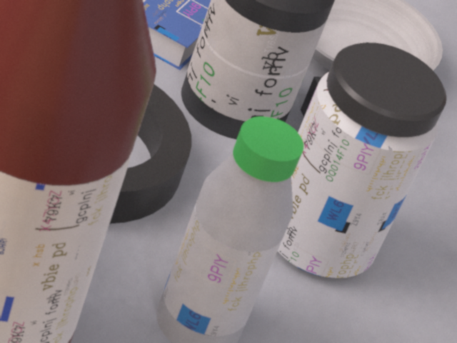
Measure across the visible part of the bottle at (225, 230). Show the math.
Real size ≈ 4.3 cm
Endpoints: (191, 218), (277, 250)
Apparent size = √((277 − 191)² + (250 − 218)²) = 92 px
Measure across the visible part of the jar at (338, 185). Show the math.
Real size ≈ 12.9 cm
Endpoints: (298, 267), (406, 51)
Apparent size = √((406 − 298)² + (267 − 51)²) = 241 px
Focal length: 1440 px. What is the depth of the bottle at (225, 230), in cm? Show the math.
Depth = focal length × real size ÷ apparent size = 1440 × 4.3 ÷ 92 = 67.3 cm
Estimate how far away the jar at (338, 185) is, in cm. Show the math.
Depth = focal length × real size ÷ apparent size = 1440 × 12.9 ÷ 241 = 77.1 cm
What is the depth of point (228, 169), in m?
0.659
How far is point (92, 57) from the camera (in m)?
0.525
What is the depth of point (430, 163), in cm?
88.6
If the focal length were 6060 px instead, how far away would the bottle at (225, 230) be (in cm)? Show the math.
Depth = focal length × real size ÷ apparent size = 6060 × 4.3 ÷ 92 = 283.2 cm
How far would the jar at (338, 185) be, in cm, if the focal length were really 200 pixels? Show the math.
Depth = focal length × real size ÷ apparent size = 200 × 12.9 ÷ 241 = 10.7 cm
